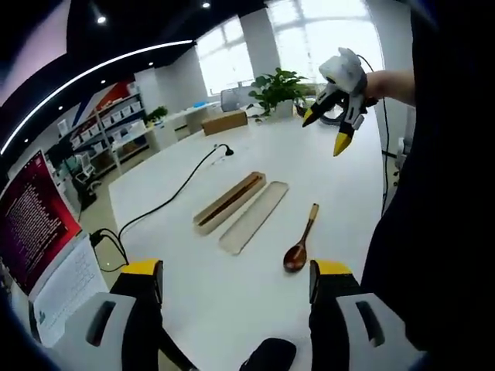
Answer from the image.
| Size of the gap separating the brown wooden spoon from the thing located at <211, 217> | 15.1 centimeters |
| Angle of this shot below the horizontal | 35 degrees |
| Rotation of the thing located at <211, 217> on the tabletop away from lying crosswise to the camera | 47 degrees |
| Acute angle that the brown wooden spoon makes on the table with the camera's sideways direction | 54 degrees |
